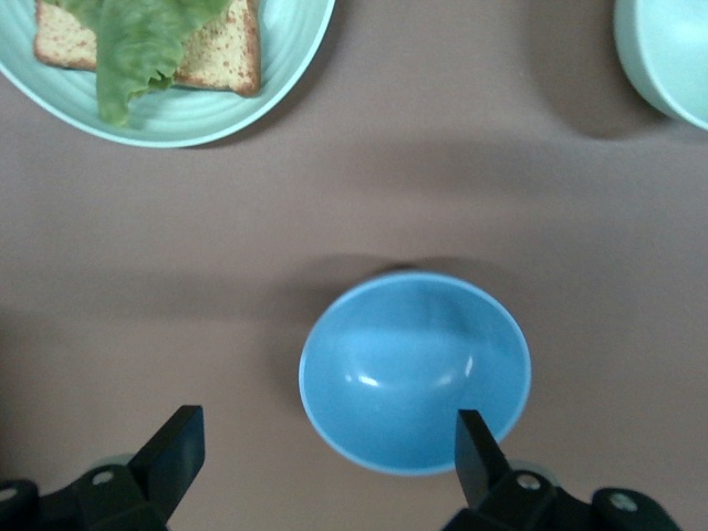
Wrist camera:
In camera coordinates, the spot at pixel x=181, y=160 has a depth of 10.4 in.
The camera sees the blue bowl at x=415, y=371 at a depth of 11.9 in.
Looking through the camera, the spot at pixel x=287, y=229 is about 10.9 in away.
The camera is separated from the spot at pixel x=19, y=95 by 9.9 in.
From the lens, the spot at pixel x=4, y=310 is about 11.6 in away.
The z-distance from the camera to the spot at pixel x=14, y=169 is 10.4 in.
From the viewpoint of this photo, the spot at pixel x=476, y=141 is 10.2 in away.
